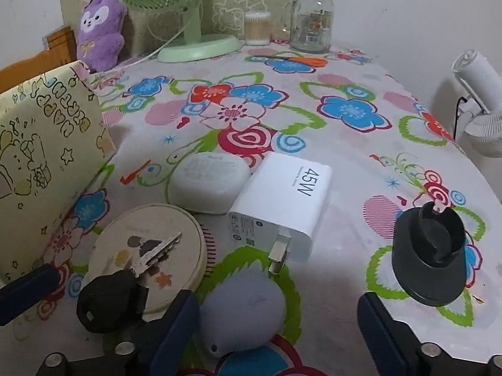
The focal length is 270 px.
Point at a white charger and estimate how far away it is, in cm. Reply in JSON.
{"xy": [276, 214], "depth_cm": 13.2}
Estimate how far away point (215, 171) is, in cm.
16.1
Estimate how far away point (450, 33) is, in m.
0.454
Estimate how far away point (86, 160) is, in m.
0.170
